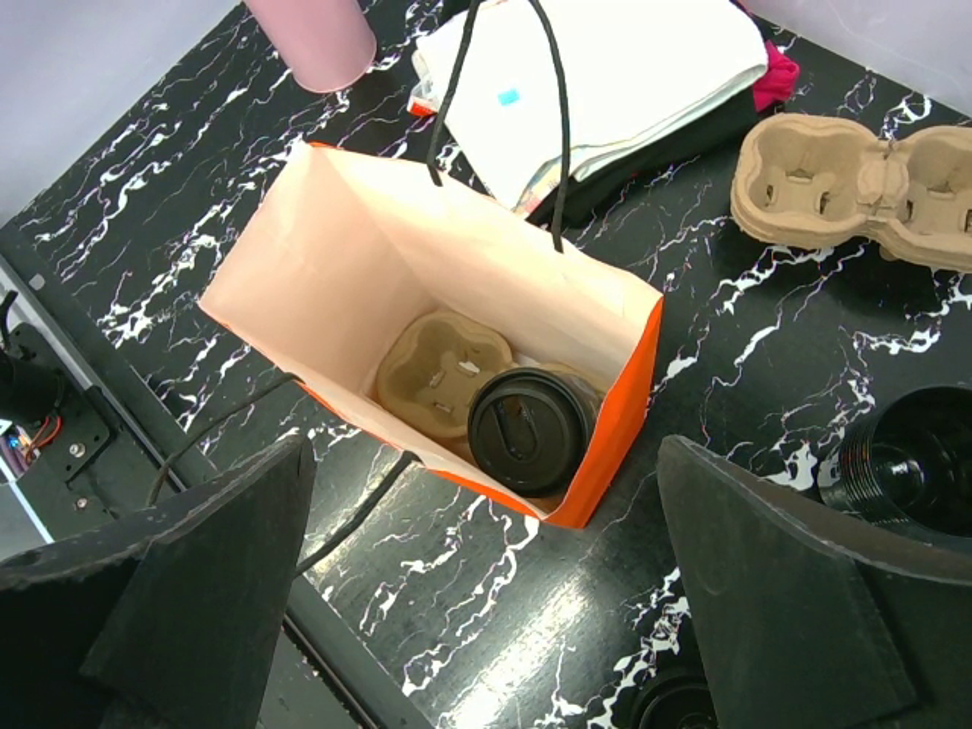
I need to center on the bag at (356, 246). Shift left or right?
left
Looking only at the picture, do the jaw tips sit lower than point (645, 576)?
no
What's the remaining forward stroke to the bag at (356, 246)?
around 9.2 inches
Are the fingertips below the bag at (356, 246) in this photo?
yes
